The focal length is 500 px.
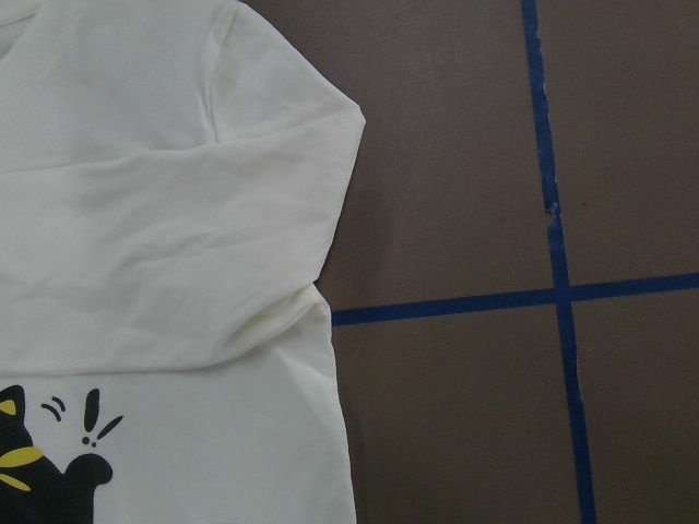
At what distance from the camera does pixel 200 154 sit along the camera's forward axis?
32.8cm

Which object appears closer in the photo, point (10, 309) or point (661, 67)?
point (10, 309)

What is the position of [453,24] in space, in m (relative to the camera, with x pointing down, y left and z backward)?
(-0.157, -0.069, -0.337)

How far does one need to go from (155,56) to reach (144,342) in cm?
18.6

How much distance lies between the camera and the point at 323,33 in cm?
33.5

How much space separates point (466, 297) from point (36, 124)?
0.987 ft

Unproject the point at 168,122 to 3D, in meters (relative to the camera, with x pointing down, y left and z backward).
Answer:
(-0.090, 0.119, -0.330)

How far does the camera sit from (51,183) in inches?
12.70

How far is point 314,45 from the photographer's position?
0.33m

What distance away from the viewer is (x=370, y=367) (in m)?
0.32

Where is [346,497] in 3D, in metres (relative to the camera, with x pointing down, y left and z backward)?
(0.146, 0.003, -0.311)

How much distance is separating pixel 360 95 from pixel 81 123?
0.18m

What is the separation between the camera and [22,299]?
12.33 inches

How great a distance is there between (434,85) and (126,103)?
202mm

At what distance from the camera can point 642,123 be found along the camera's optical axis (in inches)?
13.16

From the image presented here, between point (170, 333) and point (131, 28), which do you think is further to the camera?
point (131, 28)

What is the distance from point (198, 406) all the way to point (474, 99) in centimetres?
26.5

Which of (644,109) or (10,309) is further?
(644,109)

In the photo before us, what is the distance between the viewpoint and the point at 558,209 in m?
0.33

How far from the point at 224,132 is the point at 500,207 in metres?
0.19

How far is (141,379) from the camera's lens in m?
0.31
